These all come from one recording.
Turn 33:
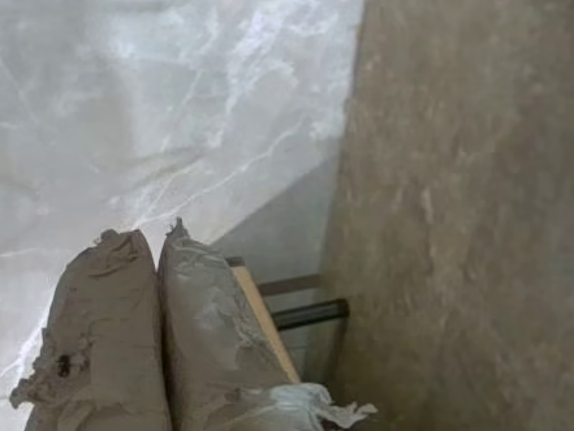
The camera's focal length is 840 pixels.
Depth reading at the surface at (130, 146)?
The camera is separated from the surface at (130, 146) by 0.674 m.
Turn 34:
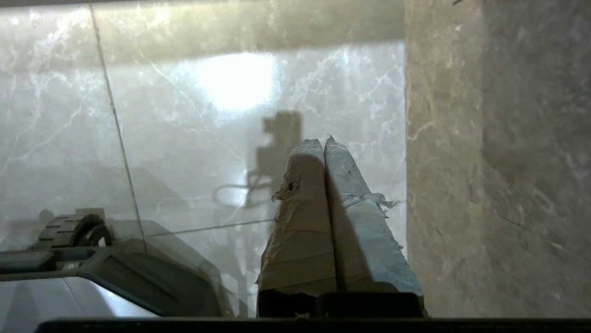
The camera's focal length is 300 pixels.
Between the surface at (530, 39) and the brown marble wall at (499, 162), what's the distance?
Straight-line distance, the surface at (530, 39) to the brown marble wall at (499, 162): 0.145 m.
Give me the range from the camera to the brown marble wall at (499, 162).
The camera is separated from the brown marble wall at (499, 162) by 0.378 m.
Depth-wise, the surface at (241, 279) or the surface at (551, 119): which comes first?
Of the surface at (241, 279) and the surface at (551, 119), the shallower in depth is the surface at (551, 119).
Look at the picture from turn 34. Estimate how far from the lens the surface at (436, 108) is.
Seen from the camera, the surface at (436, 108) lies at a depth of 0.494 m.
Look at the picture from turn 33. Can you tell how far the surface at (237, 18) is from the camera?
The photo places the surface at (237, 18) at a depth of 0.640 m.
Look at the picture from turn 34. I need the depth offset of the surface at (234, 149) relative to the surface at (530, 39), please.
The surface at (234, 149) sits deeper in the scene than the surface at (530, 39), by 0.250 m.
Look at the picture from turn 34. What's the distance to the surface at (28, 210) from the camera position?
The distance from the camera to the surface at (28, 210) is 0.542 m.
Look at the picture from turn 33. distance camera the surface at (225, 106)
The distance between the lens and the surface at (225, 106) is 0.685 m.
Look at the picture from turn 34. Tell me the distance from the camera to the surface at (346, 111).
The depth of the surface at (346, 111) is 0.575 m.
